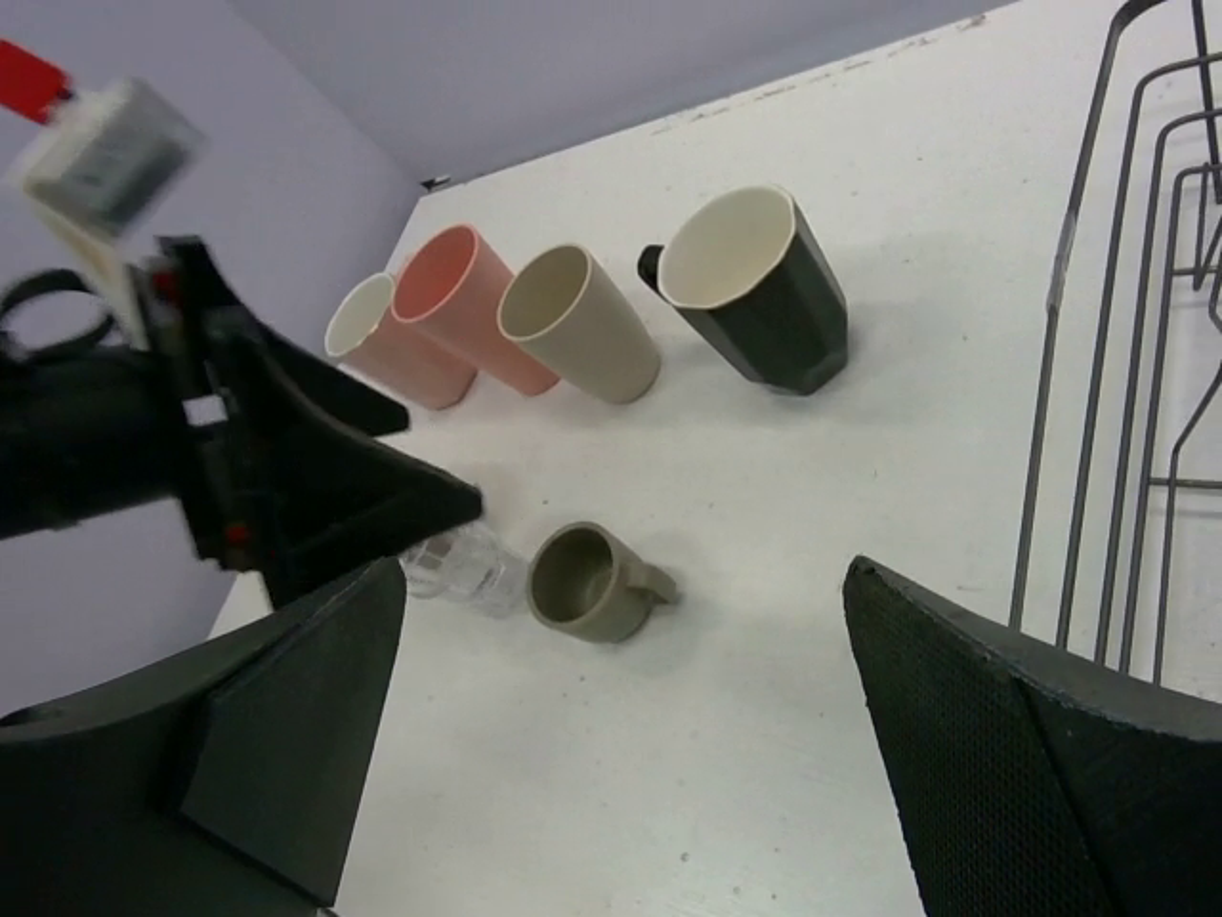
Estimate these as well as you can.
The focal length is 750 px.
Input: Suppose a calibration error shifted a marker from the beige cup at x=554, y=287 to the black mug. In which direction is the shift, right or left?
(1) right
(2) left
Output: 1
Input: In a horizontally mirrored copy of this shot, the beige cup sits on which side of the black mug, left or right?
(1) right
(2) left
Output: 1
